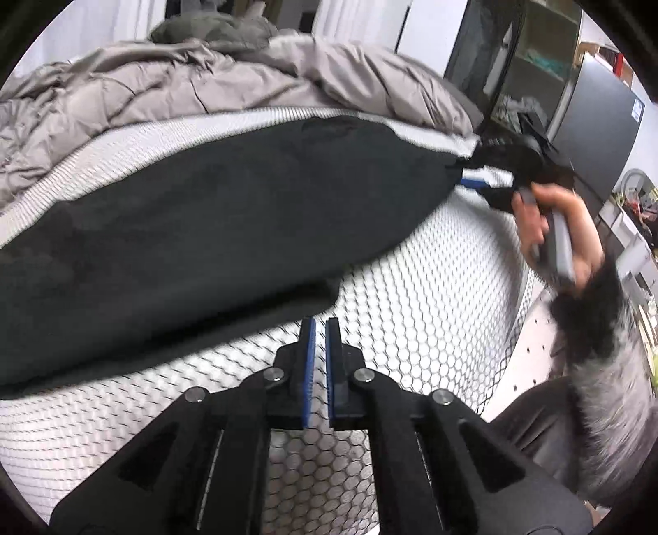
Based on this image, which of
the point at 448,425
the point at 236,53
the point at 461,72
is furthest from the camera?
the point at 461,72

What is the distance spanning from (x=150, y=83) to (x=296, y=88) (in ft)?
1.22

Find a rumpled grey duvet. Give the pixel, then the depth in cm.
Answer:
(205, 78), 43.6 cm

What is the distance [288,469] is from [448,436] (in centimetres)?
11.5

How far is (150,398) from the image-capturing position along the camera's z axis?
120 mm

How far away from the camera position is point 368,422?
64mm

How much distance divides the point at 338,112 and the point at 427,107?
28.7 cm

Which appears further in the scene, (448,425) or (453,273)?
(453,273)

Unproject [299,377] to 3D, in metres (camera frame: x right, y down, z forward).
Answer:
(-0.008, 0.040, 0.081)

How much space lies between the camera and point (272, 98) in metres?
0.51

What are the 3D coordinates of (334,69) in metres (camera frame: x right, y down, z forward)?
(0.033, -0.512, 0.532)

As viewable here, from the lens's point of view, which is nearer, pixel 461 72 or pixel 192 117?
pixel 192 117

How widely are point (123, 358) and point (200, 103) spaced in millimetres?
532

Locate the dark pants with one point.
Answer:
(198,230)

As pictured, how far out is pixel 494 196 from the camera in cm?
29.9

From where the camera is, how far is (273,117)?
47.5 cm

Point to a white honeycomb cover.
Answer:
(411, 288)

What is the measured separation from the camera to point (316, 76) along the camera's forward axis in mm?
543

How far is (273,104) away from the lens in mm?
518

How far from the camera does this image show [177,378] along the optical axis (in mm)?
135
